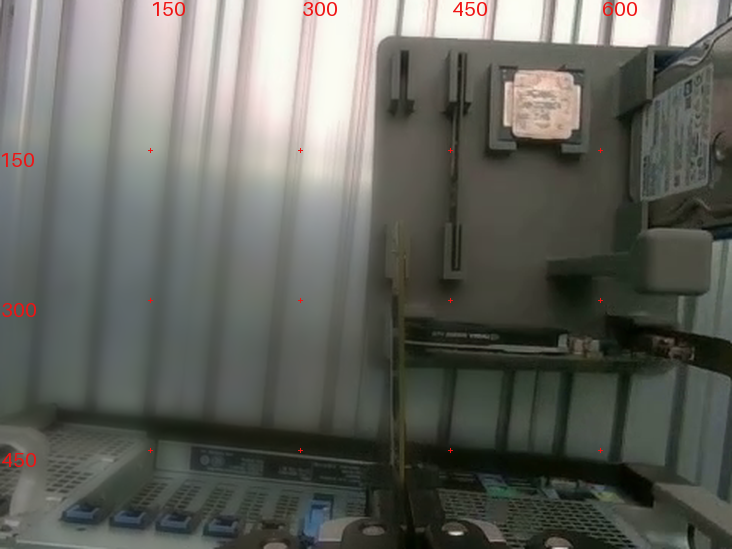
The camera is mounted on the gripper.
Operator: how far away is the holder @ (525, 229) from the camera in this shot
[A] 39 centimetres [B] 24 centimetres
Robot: A
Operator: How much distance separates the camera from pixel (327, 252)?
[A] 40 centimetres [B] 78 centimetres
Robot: A
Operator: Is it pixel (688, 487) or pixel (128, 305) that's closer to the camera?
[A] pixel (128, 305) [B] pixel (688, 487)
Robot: B
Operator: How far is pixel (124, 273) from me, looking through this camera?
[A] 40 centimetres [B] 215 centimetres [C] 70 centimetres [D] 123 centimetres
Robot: A
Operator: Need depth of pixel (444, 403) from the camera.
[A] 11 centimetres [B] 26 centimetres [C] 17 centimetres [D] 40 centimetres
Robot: D
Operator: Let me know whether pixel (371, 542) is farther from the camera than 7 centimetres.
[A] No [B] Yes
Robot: B
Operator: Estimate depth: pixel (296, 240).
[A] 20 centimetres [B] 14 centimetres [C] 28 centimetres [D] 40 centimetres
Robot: D
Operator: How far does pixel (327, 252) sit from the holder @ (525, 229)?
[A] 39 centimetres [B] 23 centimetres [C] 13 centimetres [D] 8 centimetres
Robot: C
